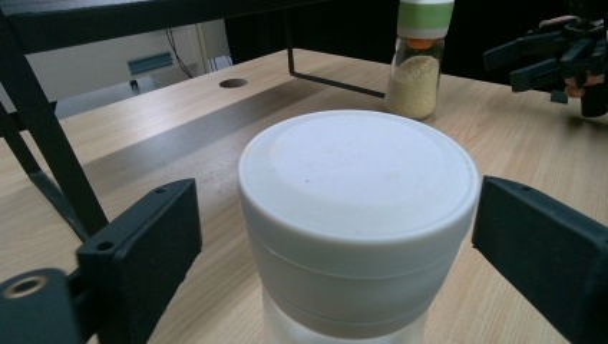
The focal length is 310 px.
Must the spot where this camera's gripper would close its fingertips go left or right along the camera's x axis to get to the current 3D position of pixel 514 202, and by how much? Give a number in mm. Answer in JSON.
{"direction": "right", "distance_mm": 41}

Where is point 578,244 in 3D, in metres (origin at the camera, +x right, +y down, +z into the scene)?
(0.054, 0.014, 0.060)

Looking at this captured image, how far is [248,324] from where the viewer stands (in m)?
0.170

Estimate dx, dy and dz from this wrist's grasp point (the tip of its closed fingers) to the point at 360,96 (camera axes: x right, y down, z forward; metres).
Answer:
(0.077, -0.120, 0.356)

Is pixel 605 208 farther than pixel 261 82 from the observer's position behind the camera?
No

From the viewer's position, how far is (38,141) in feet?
0.457

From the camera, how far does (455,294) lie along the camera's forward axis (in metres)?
0.184

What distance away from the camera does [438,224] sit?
5.5cm

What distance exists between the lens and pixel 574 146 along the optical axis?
0.329m

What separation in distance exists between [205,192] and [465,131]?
0.301 metres

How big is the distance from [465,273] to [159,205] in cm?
19.2

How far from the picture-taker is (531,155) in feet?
1.042

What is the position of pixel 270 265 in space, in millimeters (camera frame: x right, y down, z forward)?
(-7, 20, 66)

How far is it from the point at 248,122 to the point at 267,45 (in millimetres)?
1063

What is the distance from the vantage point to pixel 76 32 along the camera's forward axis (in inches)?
5.57

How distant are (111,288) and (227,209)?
195mm

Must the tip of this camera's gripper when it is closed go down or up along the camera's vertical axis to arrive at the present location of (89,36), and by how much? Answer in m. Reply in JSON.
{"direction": "up", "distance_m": 0.071}

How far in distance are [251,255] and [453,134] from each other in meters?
0.276

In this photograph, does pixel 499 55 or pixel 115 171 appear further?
pixel 499 55

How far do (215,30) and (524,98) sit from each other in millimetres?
1468

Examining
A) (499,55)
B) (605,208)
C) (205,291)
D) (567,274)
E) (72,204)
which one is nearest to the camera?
(567,274)

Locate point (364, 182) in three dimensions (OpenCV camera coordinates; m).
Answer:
(0.013, 0.002, 0.065)

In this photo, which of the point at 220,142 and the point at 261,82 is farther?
the point at 261,82

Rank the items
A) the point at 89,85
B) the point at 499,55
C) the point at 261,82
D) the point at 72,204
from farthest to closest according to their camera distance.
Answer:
the point at 89,85 > the point at 261,82 > the point at 499,55 > the point at 72,204

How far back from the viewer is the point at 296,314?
72mm

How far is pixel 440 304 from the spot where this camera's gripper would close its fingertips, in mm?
119

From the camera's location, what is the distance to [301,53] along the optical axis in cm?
71.1
